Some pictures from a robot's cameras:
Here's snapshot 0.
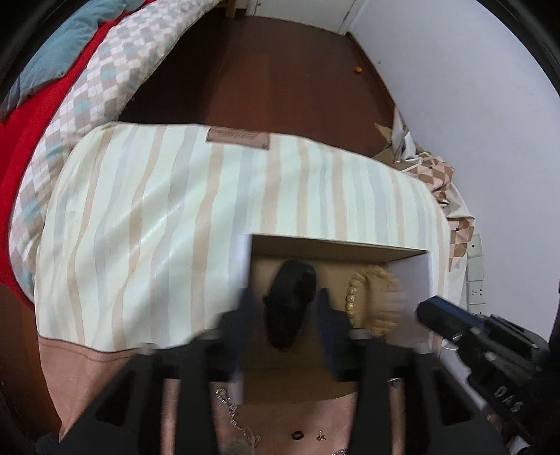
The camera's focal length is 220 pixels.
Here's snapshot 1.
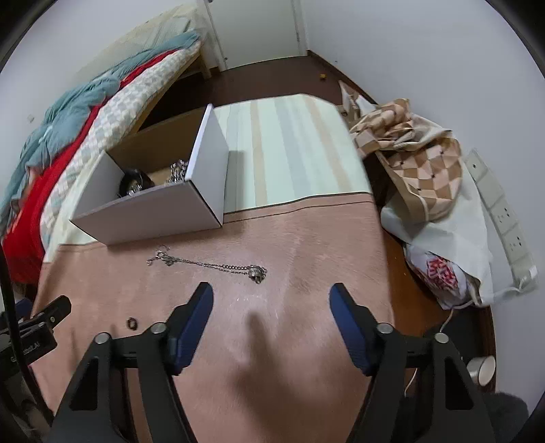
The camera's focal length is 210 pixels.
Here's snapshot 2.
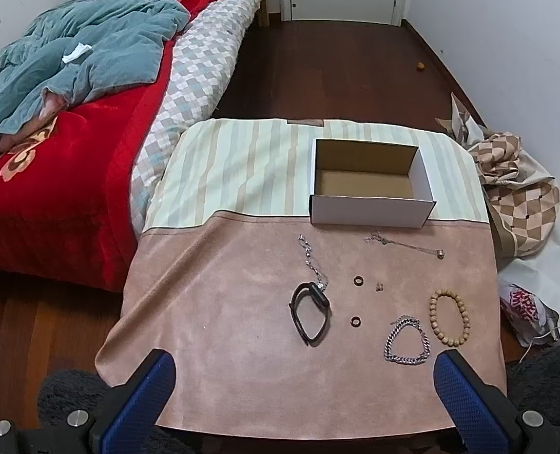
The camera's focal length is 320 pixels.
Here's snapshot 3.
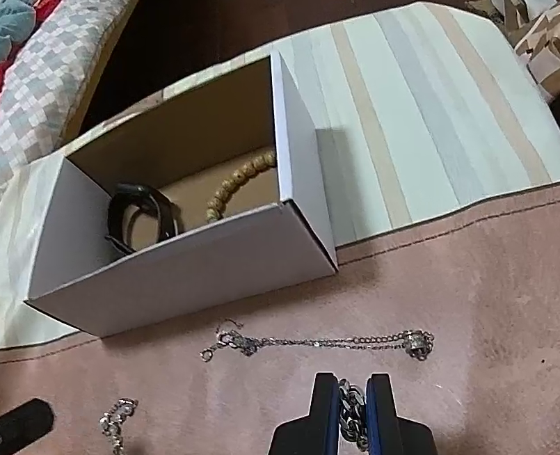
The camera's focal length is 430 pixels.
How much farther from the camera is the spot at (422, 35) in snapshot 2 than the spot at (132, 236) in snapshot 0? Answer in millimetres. 1547mm
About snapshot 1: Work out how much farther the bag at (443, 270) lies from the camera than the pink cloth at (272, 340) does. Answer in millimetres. Approximately 222mm
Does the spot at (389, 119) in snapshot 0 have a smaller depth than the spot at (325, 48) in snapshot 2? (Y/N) Y
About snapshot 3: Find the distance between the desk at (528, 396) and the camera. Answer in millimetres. Approximately 157mm
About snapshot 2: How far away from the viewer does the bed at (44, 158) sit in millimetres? Approximately 562mm
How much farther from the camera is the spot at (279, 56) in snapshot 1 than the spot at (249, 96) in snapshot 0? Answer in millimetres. 824mm
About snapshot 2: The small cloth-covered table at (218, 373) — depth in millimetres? Approximately 364mm
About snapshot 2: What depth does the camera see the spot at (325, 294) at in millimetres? Approximately 417mm
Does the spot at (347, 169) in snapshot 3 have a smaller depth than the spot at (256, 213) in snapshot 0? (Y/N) N
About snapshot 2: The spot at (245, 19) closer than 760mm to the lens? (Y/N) N
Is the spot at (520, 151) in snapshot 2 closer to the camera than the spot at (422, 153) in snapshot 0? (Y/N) N
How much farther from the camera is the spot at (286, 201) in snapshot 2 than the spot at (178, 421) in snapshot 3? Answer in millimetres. 285mm
